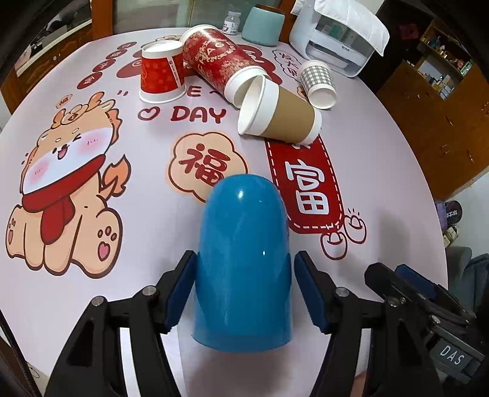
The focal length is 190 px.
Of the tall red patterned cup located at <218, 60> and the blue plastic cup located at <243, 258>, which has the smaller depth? blue plastic cup
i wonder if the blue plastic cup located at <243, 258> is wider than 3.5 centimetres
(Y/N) Y
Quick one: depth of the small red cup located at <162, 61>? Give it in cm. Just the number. 15.7
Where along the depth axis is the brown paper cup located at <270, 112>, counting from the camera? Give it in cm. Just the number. 16.9
